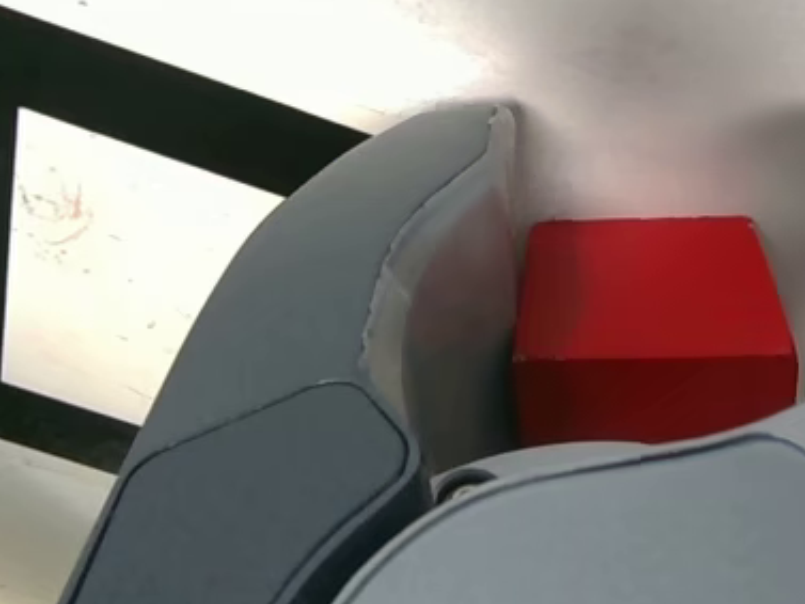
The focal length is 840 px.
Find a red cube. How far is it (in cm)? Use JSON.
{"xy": [654, 329], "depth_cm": 12.1}
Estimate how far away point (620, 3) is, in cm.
13.4
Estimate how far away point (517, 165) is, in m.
0.148
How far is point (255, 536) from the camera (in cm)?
6.4
